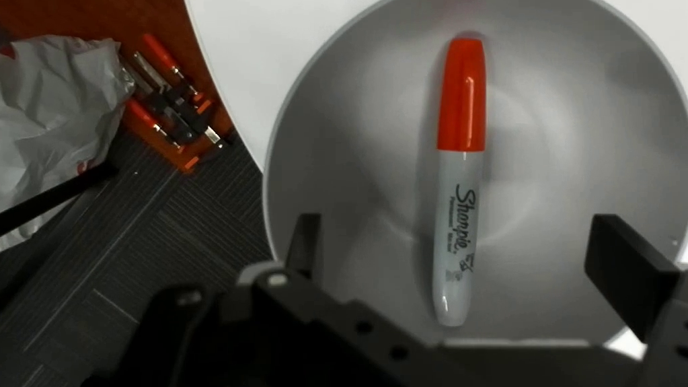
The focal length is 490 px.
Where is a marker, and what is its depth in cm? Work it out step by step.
Location: (461, 185)
Opposite edges: (449, 326), (467, 39)
Size in pixels = √((467 − 449)² + (326 − 39)²) = 288 px
True size ≈ 13.6 cm
Distance from the camera = focal length × true size / size in pixels = 490 × 13.6 / 288 = 23.1 cm
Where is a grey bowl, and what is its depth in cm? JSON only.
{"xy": [576, 104], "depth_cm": 23.1}
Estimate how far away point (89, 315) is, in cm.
116.3
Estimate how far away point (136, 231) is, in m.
1.088
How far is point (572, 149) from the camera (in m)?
0.241
